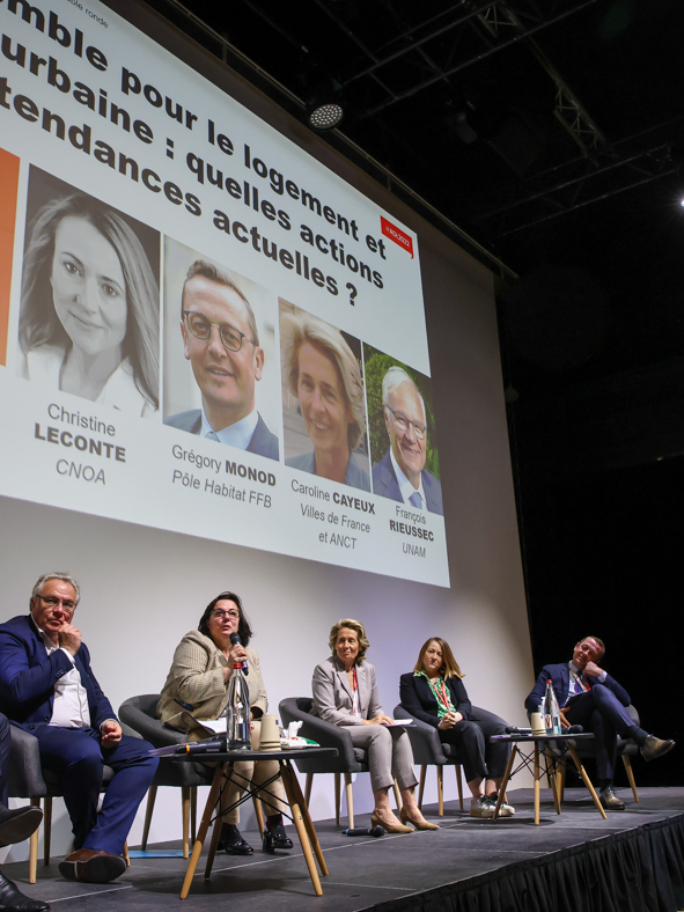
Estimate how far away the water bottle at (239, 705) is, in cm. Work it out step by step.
Edges: (236, 669), (238, 750)
Actual span ≈ 23.5 cm
Apparent span = sqrt((238 - 236)^2 + (750 - 669)^2) = 81 px
Focal length ≈ 870 px
Distance = focal length * actual span / apparent span = 870 * 23.5 / 81 = 252.4 cm
